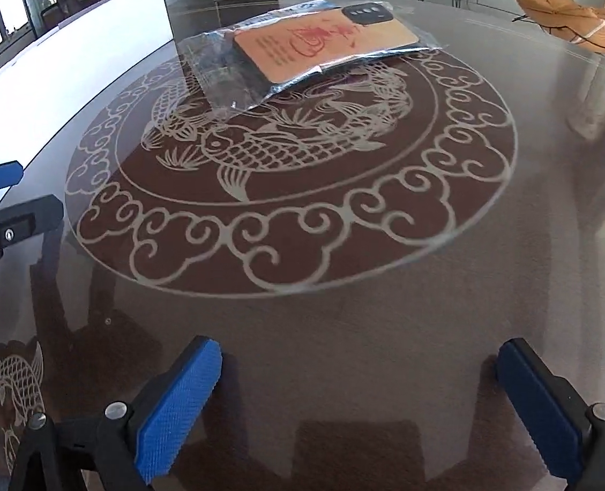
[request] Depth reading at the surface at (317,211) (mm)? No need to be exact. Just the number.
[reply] 152
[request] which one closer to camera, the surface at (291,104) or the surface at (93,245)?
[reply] surface at (93,245)
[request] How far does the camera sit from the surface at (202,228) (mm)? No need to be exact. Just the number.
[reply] 156
